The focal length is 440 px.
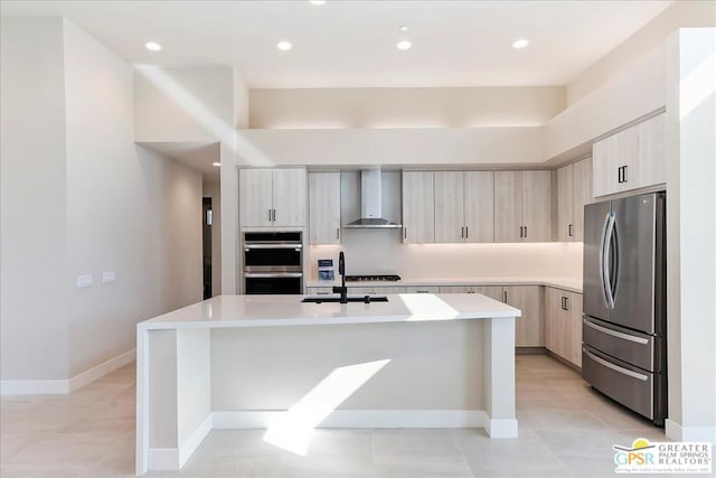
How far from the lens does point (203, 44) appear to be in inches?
178

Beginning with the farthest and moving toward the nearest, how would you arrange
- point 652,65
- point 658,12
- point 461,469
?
point 658,12
point 652,65
point 461,469

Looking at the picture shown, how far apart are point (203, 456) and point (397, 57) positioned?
4207 mm

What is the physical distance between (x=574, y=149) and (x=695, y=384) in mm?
2508

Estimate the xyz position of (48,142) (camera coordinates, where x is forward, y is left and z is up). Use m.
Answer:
(4.01, 2.82, 0.88)

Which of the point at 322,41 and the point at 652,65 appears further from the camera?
the point at 322,41

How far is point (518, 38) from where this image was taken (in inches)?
174

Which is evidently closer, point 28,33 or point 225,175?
point 28,33

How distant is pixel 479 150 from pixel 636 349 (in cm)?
284

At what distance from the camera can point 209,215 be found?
28.0ft

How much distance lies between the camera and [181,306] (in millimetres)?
6547

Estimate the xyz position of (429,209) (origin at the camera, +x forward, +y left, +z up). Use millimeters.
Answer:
(5672, -915, 375)

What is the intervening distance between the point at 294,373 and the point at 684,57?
136 inches

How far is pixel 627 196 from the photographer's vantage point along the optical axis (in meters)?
3.61

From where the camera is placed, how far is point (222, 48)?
15.2 ft

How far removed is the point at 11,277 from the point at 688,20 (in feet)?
20.5

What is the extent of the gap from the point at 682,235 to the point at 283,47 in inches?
154

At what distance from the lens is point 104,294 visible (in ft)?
15.2

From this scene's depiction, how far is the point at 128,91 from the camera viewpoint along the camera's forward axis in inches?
198

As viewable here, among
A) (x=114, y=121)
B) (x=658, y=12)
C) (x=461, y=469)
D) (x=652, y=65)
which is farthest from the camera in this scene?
(x=114, y=121)

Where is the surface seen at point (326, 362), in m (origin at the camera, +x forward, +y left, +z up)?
(3.25, 0.24, -0.91)

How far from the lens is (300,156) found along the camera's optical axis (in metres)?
5.30
